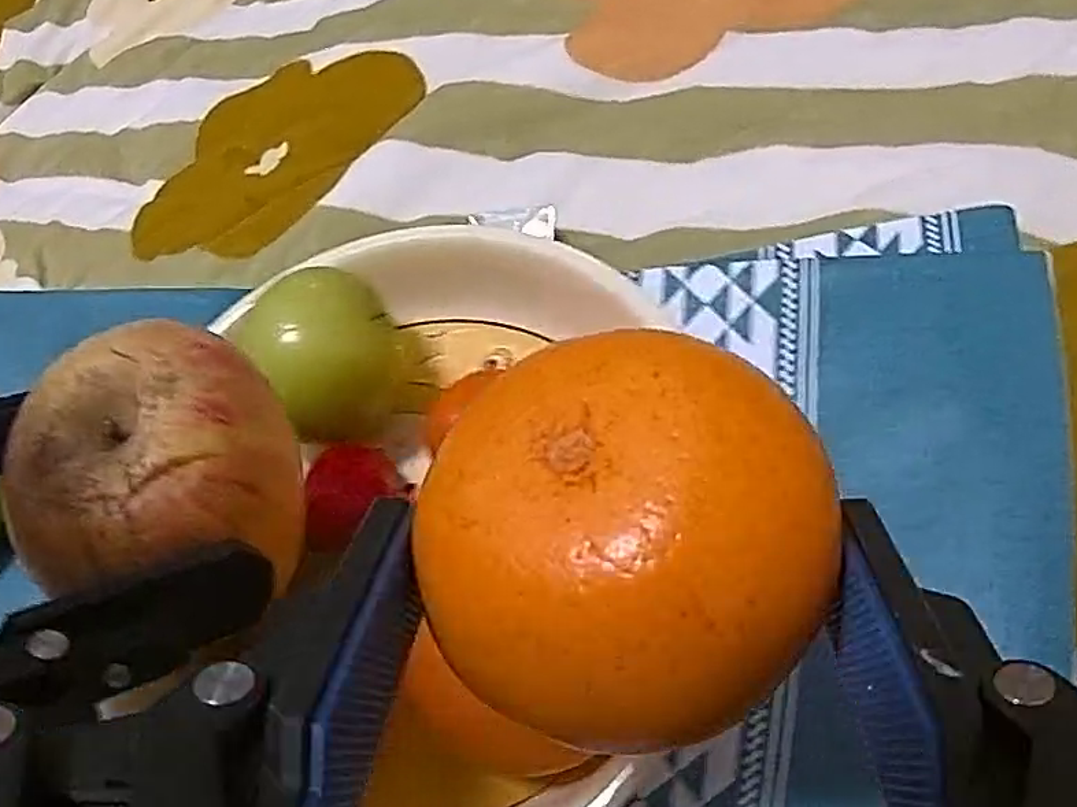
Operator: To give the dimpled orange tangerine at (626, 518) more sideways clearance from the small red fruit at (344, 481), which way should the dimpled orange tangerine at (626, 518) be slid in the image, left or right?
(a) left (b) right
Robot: b
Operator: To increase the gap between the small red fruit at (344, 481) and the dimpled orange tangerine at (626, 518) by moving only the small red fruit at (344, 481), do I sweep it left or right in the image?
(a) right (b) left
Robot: b
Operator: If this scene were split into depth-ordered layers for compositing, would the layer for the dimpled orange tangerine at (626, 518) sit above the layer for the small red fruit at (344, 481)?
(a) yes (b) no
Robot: a
